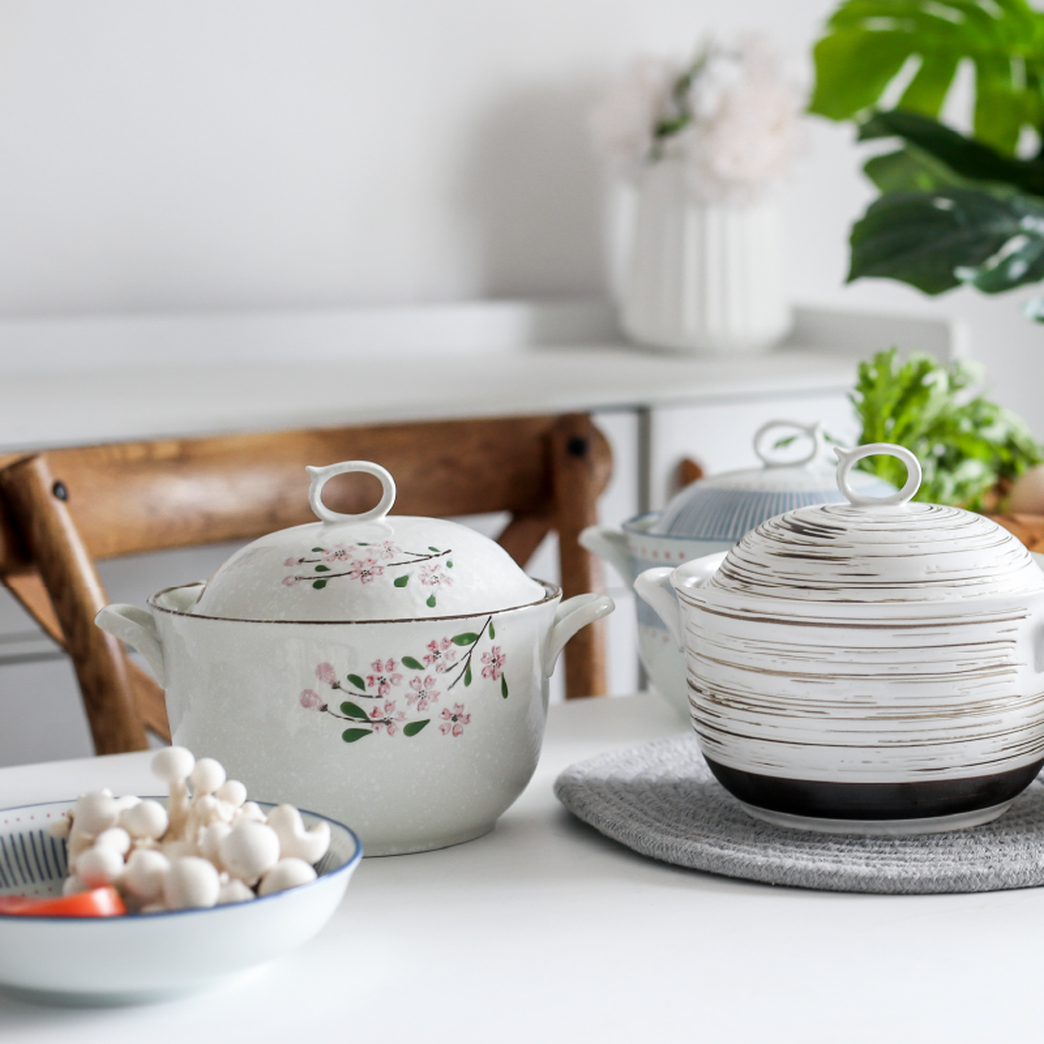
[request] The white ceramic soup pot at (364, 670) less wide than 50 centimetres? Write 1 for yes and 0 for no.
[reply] 1
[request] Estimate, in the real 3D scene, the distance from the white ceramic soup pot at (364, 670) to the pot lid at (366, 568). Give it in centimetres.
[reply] About 5.3 centimetres, straight-line.
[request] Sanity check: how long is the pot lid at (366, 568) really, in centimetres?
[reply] 16.1 centimetres or so.
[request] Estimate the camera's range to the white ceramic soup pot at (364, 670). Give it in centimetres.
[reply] I'd say 102.9 centimetres.
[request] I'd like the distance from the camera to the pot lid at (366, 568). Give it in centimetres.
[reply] Roughly 104.9 centimetres.
